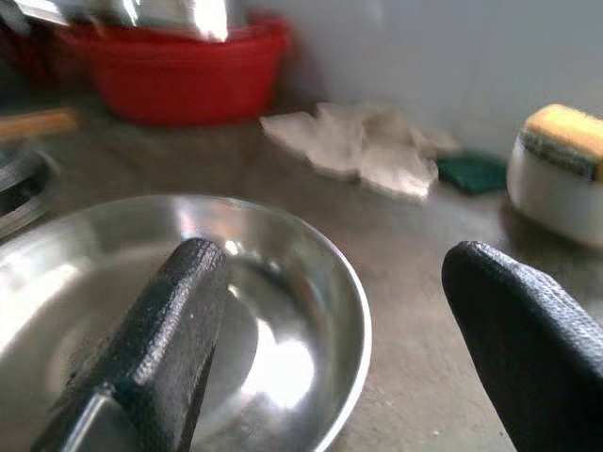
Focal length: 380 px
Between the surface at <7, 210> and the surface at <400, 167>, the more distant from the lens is the surface at <400, 167>.
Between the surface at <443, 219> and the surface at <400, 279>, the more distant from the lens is the surface at <443, 219>.
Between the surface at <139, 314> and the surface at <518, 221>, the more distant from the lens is the surface at <518, 221>.
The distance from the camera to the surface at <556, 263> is 274 mm.
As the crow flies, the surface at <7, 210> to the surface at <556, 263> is 362 mm.
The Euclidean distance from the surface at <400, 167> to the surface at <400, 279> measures 168 mm.
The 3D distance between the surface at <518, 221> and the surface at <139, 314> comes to 329 mm.
